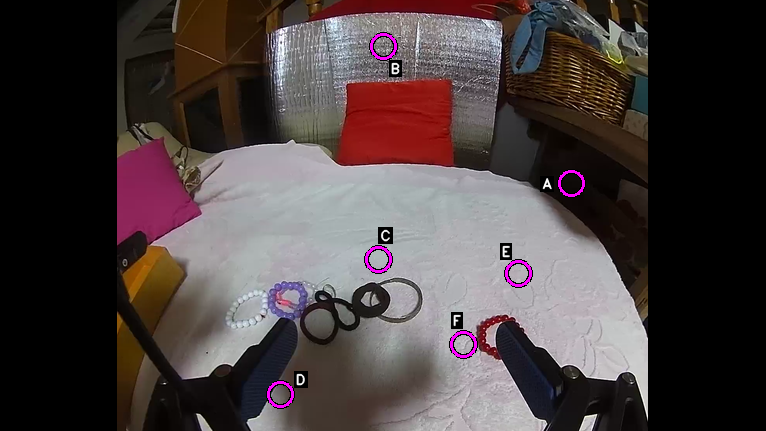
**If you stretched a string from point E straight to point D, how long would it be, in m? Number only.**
0.342

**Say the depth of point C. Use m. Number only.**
0.331

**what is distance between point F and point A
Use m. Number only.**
0.893

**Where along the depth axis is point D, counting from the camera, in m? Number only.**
0.166

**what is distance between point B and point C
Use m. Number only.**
0.882

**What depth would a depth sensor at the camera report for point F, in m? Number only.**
0.215

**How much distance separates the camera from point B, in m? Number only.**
0.793

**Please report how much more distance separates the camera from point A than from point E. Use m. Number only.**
0.434

